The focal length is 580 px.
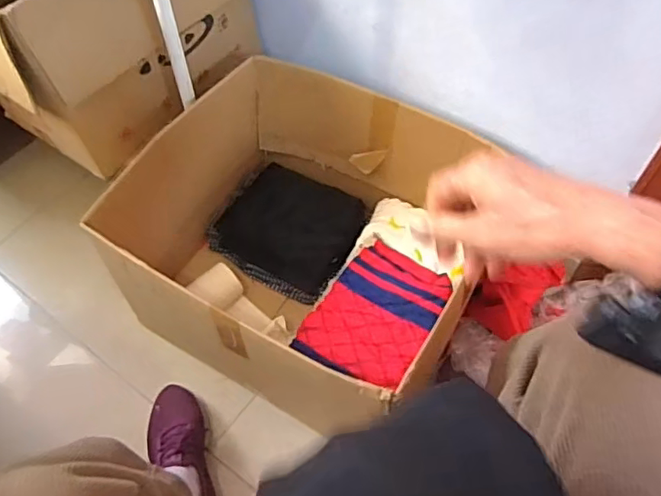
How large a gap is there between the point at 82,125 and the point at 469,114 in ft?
1.83

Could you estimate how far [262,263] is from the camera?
1.02m

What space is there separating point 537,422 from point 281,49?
75.9 centimetres

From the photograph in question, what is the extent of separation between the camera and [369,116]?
947 mm

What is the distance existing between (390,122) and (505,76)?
0.21 metres

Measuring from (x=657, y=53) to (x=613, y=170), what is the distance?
6.41 inches

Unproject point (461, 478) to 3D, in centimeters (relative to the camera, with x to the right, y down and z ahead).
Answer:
(5.4, 9.5, 24.0)

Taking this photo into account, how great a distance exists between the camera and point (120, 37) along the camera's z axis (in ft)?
2.67

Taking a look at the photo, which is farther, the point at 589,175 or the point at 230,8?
the point at 230,8

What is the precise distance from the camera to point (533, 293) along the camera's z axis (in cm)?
91.0

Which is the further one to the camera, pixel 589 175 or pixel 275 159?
pixel 275 159

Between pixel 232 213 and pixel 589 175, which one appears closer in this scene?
pixel 589 175

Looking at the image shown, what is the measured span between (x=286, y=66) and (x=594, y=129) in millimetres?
487

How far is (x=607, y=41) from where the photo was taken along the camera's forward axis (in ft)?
2.23

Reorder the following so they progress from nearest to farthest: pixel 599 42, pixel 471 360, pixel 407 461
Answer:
pixel 407 461 → pixel 599 42 → pixel 471 360

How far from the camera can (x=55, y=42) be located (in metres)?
0.74

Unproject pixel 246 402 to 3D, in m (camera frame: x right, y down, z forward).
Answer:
(-0.135, 0.249, 0.935)

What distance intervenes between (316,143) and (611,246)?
795 mm

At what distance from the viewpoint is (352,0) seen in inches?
34.34

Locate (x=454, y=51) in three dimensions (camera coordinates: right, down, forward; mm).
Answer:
(171, -272, 802)

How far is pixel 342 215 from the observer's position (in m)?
1.05

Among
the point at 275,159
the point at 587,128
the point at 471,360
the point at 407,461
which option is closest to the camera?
the point at 407,461

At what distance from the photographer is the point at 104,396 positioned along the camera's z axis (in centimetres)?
128.0
